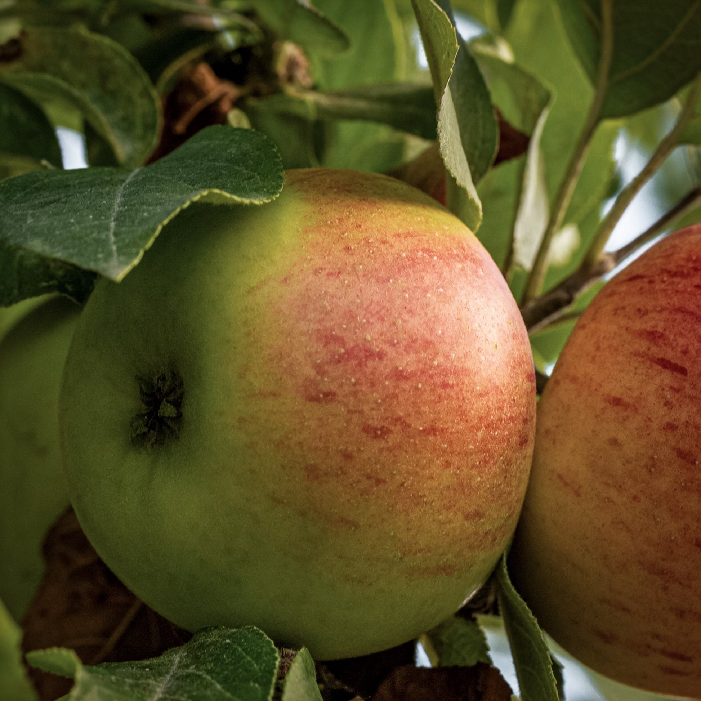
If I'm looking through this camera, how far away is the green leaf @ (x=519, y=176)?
0.227 m
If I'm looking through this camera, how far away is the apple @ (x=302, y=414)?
0.154 m
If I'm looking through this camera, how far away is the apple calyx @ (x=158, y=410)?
0.166 m
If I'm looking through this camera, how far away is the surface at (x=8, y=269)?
0.191 m
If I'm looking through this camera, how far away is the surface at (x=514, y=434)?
0.167 m
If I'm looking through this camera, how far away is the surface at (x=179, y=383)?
0.167 m
